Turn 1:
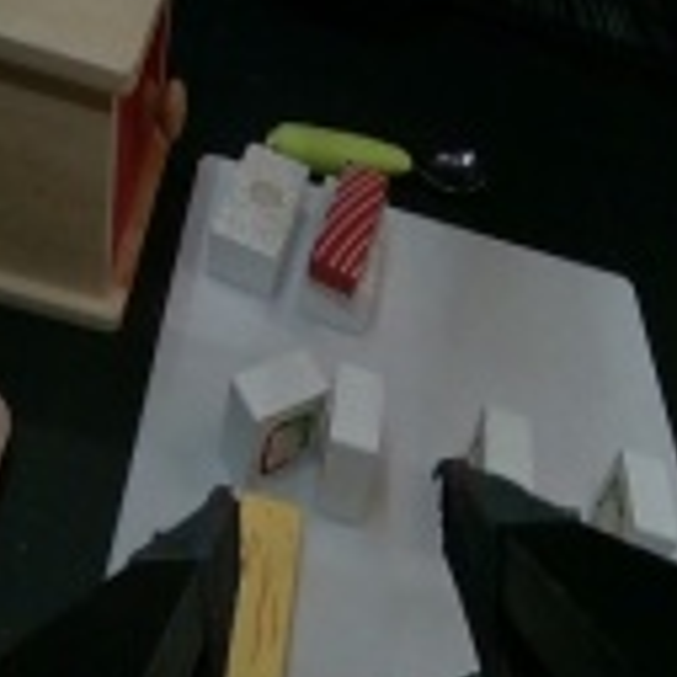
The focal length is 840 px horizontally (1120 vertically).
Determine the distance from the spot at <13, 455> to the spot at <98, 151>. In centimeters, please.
It comes to 10.5 cm.
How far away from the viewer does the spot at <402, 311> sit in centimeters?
Around 46.5 cm.
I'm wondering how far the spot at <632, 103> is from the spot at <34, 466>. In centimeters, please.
That's roughly 51.6 cm.
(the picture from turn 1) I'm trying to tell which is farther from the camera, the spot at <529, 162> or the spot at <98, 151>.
The farther one is the spot at <529, 162>.
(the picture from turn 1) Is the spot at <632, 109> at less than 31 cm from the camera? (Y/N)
N
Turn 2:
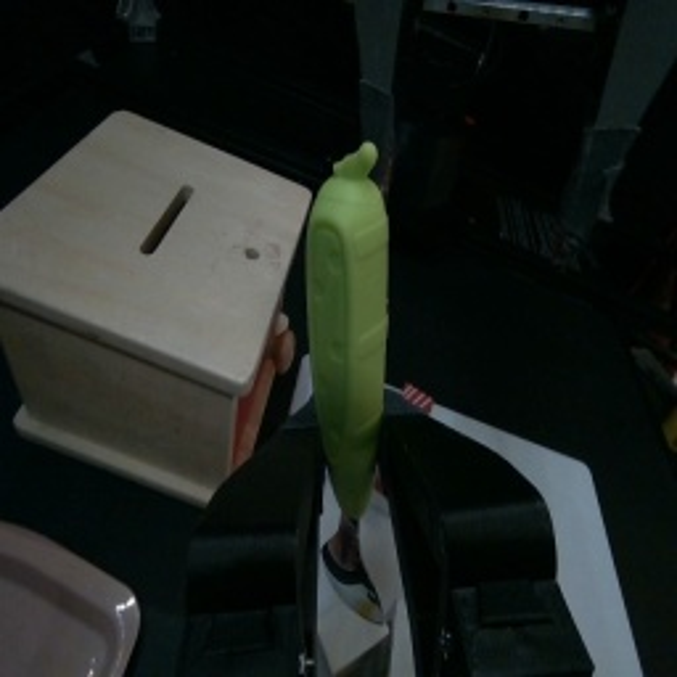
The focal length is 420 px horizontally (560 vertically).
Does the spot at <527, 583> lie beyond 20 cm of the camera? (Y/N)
N
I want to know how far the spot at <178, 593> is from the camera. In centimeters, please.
Its depth is about 24.9 cm.
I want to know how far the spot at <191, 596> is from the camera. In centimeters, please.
The depth is 6.9 cm.
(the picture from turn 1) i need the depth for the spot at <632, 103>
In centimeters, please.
The depth is 67.2 cm.
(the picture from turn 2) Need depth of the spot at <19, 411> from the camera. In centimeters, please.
Looks like 27.2 cm.
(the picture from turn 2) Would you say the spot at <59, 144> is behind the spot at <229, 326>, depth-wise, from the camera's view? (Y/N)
Y
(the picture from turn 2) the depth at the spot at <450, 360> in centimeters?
Estimated at 42.3 cm.
